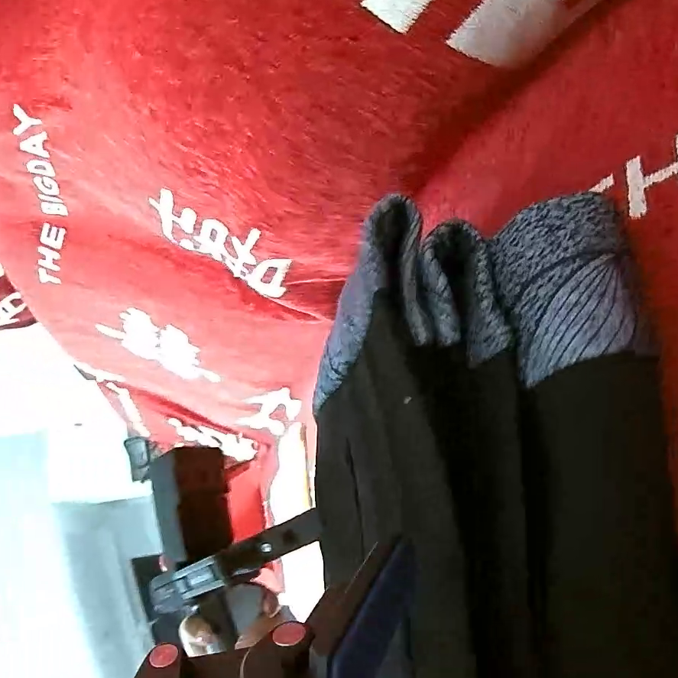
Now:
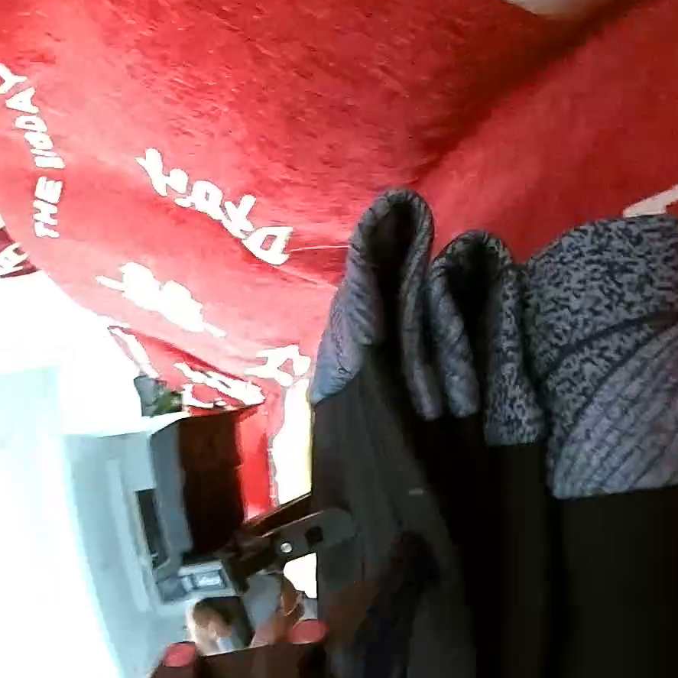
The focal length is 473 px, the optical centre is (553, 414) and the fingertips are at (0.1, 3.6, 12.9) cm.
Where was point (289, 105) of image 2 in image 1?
[296, 144]
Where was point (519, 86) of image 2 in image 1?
[477, 128]
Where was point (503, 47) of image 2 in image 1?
[465, 93]
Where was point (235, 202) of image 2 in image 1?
[241, 237]
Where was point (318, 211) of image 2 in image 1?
[314, 243]
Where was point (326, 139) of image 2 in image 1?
[324, 174]
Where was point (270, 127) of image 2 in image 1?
[279, 164]
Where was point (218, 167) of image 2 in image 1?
[227, 205]
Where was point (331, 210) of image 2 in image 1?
[325, 242]
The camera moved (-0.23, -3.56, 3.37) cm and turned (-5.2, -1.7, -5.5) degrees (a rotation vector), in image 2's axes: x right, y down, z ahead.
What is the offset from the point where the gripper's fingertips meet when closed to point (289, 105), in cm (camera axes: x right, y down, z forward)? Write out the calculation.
Match in image 1: (296, 144)
Lens distortion: too large to triangulate
Depth ≈ 13.6 cm
Right of the camera ≈ -10.5 cm
Down from the camera ≈ -12.4 cm
From the fingertips = (right, down, depth) - fingertips = (-10.5, -12.4, 13.6) - (0.1, 3.6, 12.9) = (-10.6, -16.0, 0.7) cm
Between the fingers? no
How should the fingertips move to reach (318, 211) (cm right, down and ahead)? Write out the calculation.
Match in image 1: (314, 243)
Lens distortion: significant, but it mostly cancels in the depth
Without the rotation = (314, 243) rotated by (5.2, 1.7, 5.5) degrees = (342, 173)
Parallax in y = 173 - 211 = -38 px
Pixels from centre = 173 - 414 = -241 px
Depth = (focal length × move down - pixels from centre × move ahead) / parallax = (473 × (-3.56) - (-241) × 3.37) / (-38) = (-1683.88 - (-812.17)) / (-38) = -871.71 / (-38) = 22.9 cm
Right of the camera ≈ -13.5 cm
Down from the camera ≈ -11.7 cm
From the fingertips = (right, down, depth) - fingertips = (-13.5, -11.7, 22.9) - (0.1, 3.6, 12.9) = (-13.6, -15.3, 10.0) cm
Between the fingers? no
